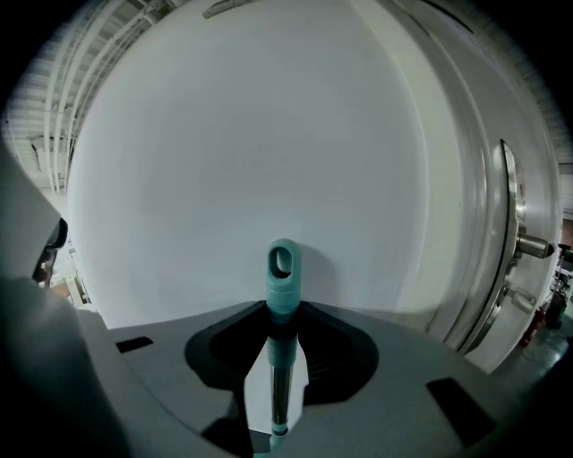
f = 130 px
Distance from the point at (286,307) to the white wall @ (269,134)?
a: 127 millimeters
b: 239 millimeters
a
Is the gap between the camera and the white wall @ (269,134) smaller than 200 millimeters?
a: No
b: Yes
b
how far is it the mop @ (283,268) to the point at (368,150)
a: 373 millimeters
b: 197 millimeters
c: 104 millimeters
c
